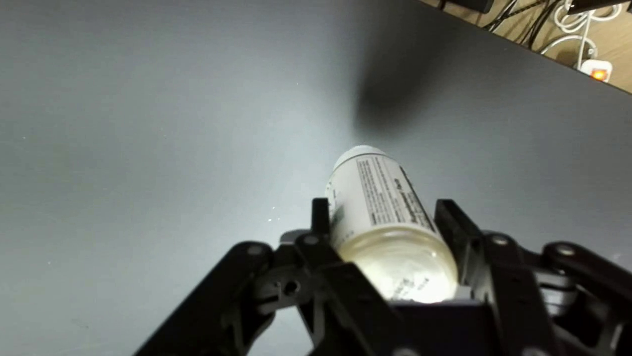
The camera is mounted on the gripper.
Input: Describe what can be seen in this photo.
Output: A black gripper holds a small bottle with a printed label above a plain grey surface. A dark, blurry shadow falls on the surface beyond the bottle. In the top right corner, past the surface's edge, there are black and white cables and a white electrical item with an orange part.
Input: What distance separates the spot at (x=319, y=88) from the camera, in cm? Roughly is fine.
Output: 30 cm
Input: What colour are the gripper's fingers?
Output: Black
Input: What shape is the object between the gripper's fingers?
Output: Roughly cylindrical
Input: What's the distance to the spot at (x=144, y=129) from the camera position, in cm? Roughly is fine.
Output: 33 cm
